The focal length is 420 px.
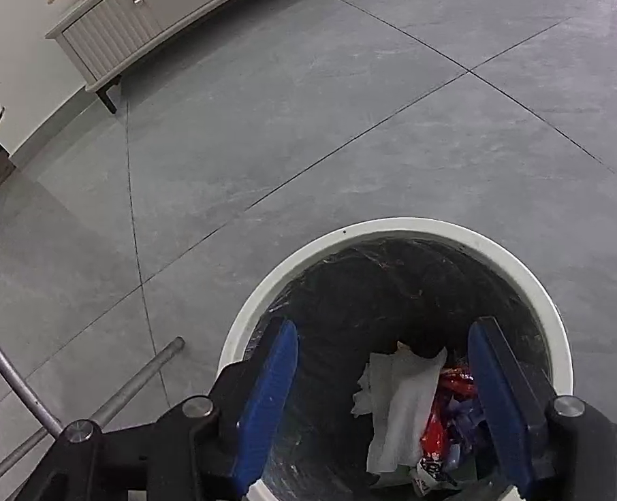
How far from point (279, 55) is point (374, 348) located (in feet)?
3.012

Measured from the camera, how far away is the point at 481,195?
0.599 m

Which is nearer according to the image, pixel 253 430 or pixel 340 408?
pixel 253 430

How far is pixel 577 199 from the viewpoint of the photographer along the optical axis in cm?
52.5

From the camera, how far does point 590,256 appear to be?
477 mm

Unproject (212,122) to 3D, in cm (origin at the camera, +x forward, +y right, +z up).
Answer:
(101.2, -25.2, 31.6)

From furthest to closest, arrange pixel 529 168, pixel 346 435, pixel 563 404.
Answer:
pixel 529 168 → pixel 346 435 → pixel 563 404

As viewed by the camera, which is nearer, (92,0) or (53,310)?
(53,310)

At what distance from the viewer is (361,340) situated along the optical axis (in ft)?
1.361

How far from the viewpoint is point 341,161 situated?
75.4 centimetres

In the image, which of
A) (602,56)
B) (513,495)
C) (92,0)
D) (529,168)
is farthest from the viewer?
(92,0)

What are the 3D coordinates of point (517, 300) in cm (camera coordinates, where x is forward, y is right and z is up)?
(25.7, 14.0, -3.6)

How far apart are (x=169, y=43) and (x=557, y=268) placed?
162.5 cm

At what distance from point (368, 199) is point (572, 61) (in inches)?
20.47

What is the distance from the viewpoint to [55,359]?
817mm

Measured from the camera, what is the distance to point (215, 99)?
1.074m

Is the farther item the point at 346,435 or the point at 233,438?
the point at 346,435

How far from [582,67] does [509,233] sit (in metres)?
0.433

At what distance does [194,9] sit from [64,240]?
851 mm

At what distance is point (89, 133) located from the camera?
1.374 meters

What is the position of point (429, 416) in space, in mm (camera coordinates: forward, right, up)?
(339, 101, -149)

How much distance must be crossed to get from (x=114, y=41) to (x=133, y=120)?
297 millimetres

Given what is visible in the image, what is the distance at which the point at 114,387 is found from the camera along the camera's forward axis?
70.1cm
